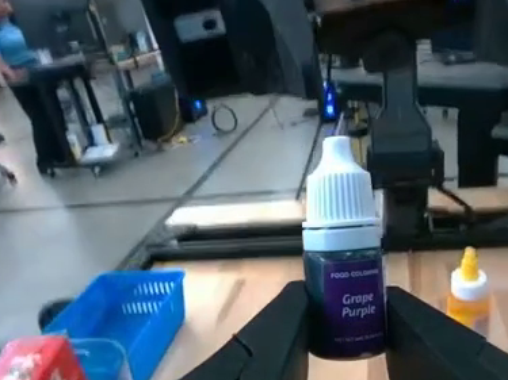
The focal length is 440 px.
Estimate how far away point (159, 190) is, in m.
3.37
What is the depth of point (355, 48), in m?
0.20
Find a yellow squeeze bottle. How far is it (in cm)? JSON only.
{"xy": [469, 302], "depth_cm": 34.7}
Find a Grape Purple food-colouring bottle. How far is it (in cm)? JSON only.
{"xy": [343, 256], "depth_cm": 9.2}
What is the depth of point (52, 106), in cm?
368.7
